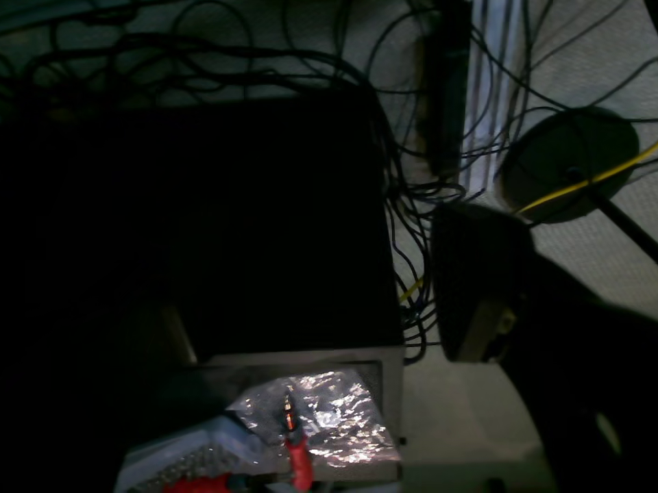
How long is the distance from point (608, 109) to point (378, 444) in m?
0.501

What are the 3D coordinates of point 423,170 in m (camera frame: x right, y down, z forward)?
(0.136, -0.109, 0.530)

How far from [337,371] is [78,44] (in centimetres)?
49.2

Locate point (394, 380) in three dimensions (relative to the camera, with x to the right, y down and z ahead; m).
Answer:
(0.036, 0.074, 0.204)

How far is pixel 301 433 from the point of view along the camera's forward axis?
0.765ft

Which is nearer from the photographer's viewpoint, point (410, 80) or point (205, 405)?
point (205, 405)

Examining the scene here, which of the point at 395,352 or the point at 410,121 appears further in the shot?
the point at 410,121

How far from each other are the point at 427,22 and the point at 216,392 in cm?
43.2

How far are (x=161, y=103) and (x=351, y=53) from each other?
0.824 ft

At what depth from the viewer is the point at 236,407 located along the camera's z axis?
8.79 inches

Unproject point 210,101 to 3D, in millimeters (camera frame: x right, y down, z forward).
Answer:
(-151, -185, 483)

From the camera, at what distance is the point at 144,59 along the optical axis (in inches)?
17.92

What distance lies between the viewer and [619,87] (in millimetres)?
450

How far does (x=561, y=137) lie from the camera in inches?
19.23

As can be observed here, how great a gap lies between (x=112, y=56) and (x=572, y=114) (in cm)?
57.8

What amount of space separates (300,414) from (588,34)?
1.663 feet

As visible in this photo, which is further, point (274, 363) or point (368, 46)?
point (368, 46)

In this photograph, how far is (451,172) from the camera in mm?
529

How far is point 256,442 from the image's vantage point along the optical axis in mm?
237

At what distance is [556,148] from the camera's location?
497mm

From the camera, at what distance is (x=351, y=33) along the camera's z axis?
1.408 ft
